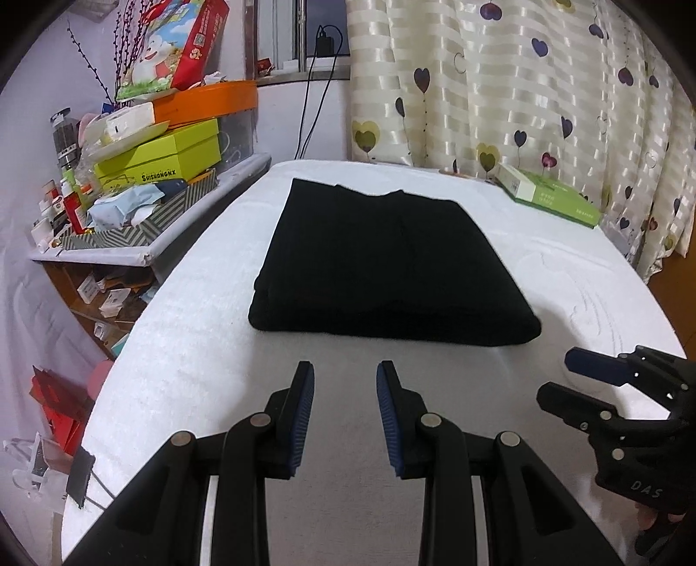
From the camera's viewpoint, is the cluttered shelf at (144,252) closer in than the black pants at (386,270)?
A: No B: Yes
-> A
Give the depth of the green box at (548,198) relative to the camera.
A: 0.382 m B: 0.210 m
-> A
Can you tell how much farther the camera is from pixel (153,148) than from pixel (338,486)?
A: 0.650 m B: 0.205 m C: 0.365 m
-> B
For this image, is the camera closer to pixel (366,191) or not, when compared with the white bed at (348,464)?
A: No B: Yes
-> A
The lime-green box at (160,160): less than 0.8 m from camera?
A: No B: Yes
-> B
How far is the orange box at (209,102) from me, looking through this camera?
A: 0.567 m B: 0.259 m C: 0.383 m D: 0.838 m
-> C
